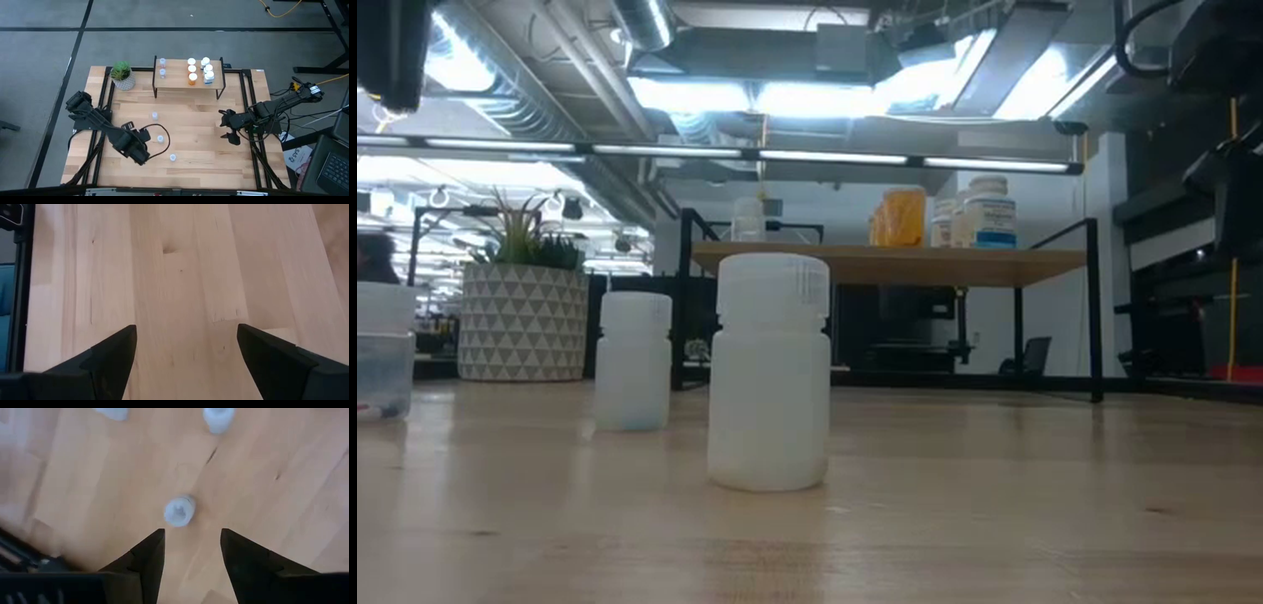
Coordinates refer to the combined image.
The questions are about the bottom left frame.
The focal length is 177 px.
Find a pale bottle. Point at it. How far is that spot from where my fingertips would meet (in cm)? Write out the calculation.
Where the fingertips would meet: pixel (192, 538), depth ≈ 11.0 cm
Pale bottle: pixel (179, 511), depth ≈ 20.3 cm
Forward = object depth − fingertip depth = 20.3 − 11.0 = 9.3 cm
Right of the fingertips ≈ -0.6 cm
Down from the fingertips ≈ -1.5 cm
Straight-line distance = √(forward² + right² + down²) = √(9.3² + (-0.6)² + (-1.5)²) = 9.4 cm
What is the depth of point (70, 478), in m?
0.29
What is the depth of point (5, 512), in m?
0.33
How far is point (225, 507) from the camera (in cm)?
24.9
